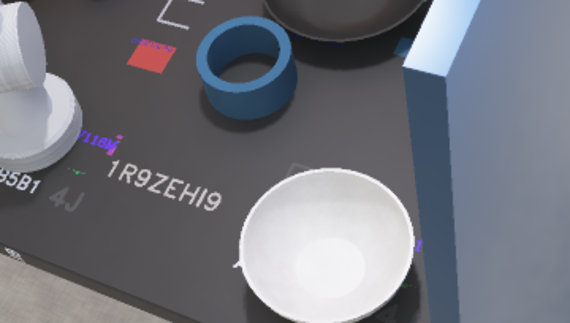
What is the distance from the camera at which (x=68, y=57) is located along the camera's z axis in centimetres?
117.8

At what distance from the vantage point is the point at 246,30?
110.9 cm

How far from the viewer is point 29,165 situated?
1.086 meters

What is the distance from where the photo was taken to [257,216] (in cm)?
97.9

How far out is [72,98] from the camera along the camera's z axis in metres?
1.102
